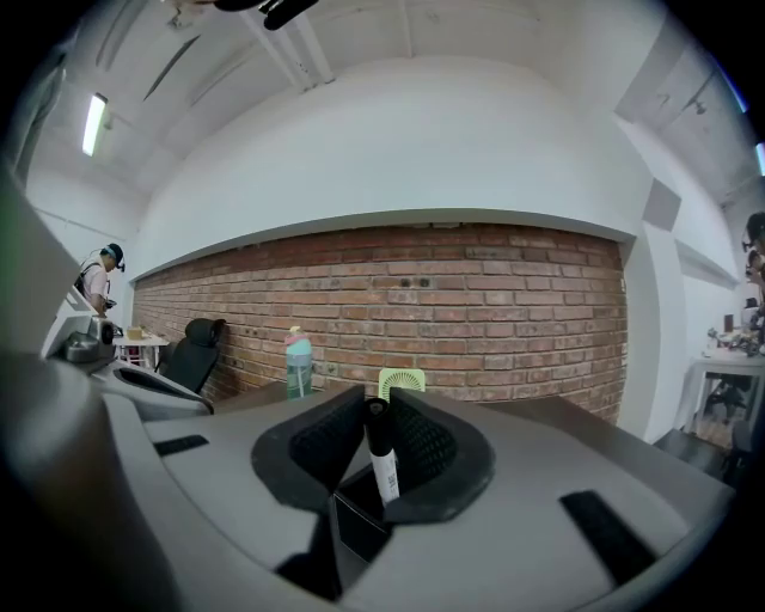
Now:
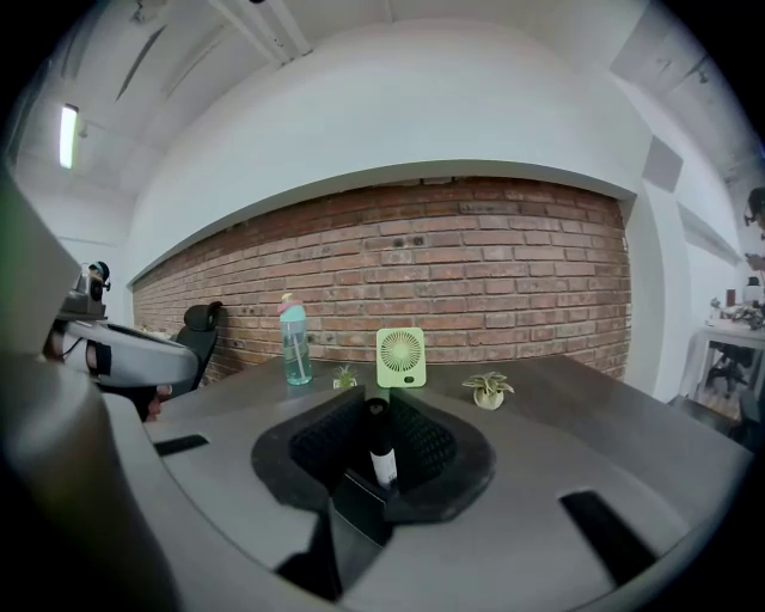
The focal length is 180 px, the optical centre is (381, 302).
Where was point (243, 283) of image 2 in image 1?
[249, 304]
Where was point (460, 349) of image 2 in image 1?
[459, 389]
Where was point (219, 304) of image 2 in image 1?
[222, 321]
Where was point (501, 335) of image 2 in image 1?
[498, 376]
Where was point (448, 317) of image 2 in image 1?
[449, 358]
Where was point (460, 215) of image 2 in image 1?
[466, 260]
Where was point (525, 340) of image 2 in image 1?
[521, 381]
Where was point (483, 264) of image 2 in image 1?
[485, 308]
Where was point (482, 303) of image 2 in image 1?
[482, 345]
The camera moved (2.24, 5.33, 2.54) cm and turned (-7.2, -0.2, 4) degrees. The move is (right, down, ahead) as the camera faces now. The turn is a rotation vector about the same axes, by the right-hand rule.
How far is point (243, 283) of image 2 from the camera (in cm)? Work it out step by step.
Match in image 1: (249, 304)
Lens distortion: too large to triangulate
Estimated depth ≈ 80.4 cm
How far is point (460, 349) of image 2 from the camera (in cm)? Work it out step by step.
Match in image 1: (459, 389)
Lens distortion: too large to triangulate
Estimated depth ≈ 60.7 cm
